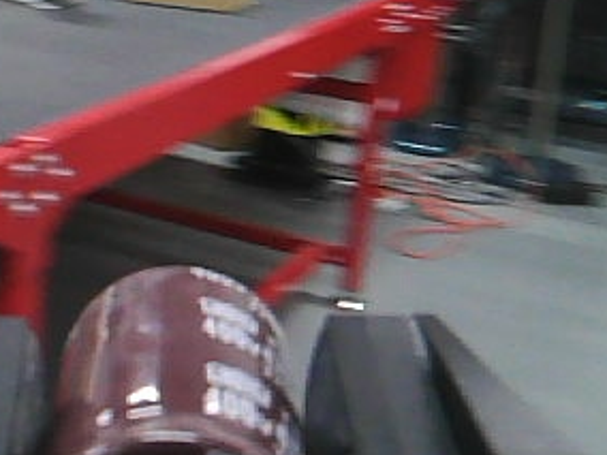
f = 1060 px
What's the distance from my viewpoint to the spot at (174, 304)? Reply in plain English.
Close to 0.124m.

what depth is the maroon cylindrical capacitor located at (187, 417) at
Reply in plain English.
Around 0.102m.

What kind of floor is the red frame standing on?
It stands on a smooth grey floor that looks like concrete.

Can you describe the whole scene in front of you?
A shiny maroon cylinder with printed markings sits between the dark fingers of my gripper. Beyond it is a red-framed table or platform, with a bright yellow item and some dark objects behind its legs. Orange and dark cables lie in a tangle on the floor to the right, and the picture is blurry.

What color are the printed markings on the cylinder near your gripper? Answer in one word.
White

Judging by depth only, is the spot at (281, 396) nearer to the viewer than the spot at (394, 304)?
yes

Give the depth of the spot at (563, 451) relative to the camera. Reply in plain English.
Maybe 0.095m.

